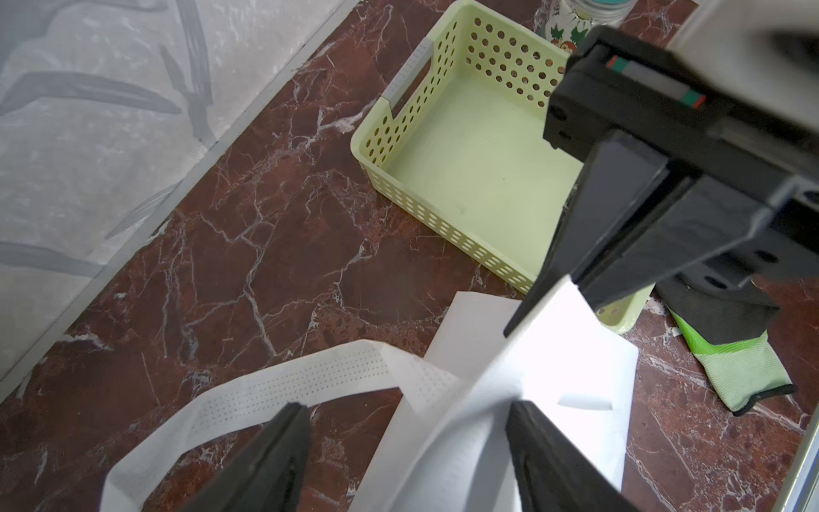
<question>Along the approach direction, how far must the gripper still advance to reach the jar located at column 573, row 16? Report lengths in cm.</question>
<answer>around 34.1 centimetres</answer>
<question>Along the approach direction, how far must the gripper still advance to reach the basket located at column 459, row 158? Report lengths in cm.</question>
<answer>around 30.8 centimetres</answer>
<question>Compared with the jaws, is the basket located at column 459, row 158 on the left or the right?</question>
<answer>right</answer>
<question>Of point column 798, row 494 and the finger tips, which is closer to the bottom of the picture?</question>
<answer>point column 798, row 494</answer>
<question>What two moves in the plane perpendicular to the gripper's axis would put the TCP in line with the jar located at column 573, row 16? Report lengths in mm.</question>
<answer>188 millimetres right; 167 millimetres up</answer>
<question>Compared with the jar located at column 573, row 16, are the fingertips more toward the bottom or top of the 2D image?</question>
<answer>bottom</answer>
